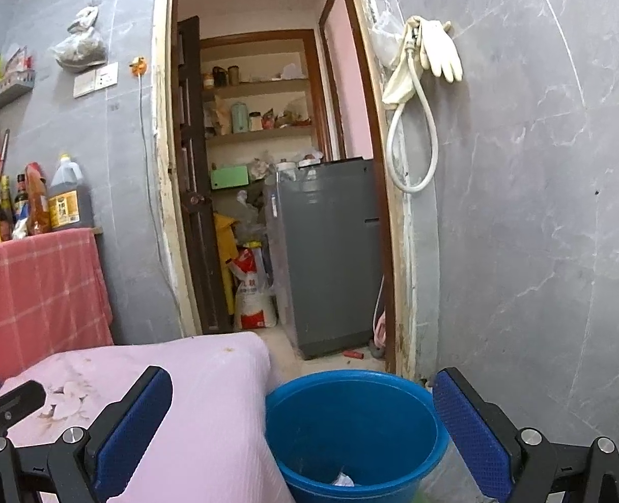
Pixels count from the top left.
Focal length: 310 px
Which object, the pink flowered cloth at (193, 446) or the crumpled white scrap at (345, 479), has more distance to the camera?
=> The crumpled white scrap, by depth.
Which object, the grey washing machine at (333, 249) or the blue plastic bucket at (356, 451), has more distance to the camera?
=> The grey washing machine, by depth.
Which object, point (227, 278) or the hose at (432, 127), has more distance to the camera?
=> Point (227, 278), by depth.
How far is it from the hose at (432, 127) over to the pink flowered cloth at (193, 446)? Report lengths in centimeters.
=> My estimate is 91.1 cm.
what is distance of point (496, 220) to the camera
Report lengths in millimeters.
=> Around 682 mm.
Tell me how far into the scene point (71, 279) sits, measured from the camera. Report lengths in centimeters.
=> 60.4 cm or so.
